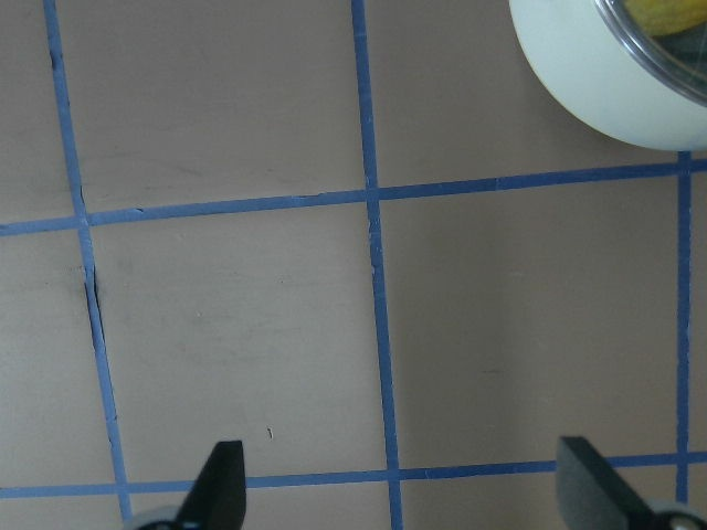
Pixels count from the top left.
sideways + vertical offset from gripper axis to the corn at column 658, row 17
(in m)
Move the gripper 0.175 m right and 0.195 m up.
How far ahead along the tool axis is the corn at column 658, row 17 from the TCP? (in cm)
17.4 cm from the fingertips.
